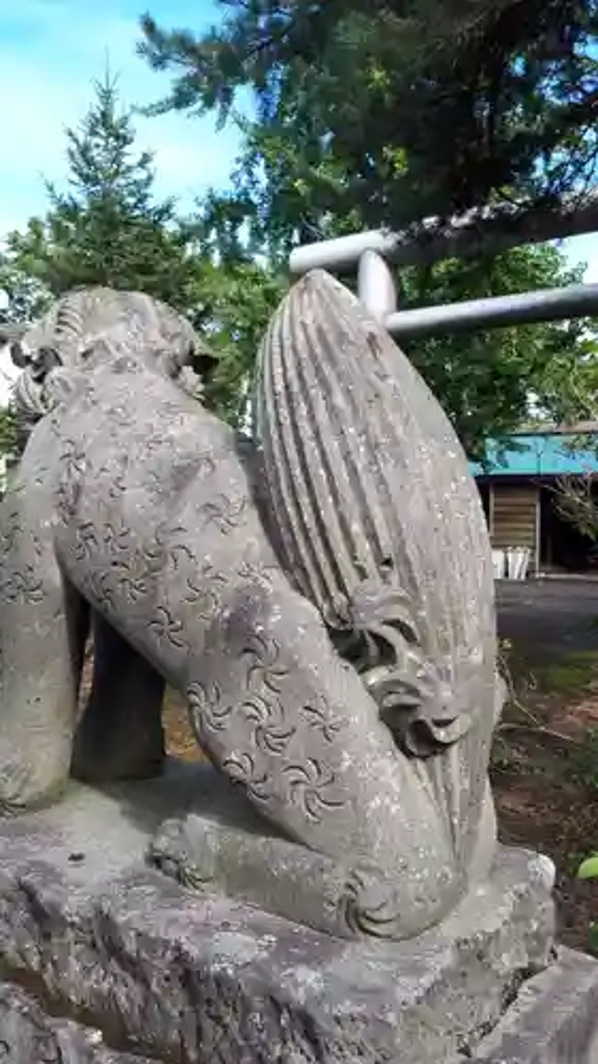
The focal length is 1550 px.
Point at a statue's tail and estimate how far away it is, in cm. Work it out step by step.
Position in the image: (384, 530)
Edge pixels: (303, 279), (464, 854)
Size in the image = sqrt((464 - 303)**2 + (854 - 279)**2) = 597 px
Actual size ~ 70.0 cm
Depth = focal length * actual size / size in the image = 1550 * 70.0 / 597 = 181.7 cm
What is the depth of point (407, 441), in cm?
181.8
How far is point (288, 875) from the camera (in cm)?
177.8
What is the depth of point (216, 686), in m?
1.832
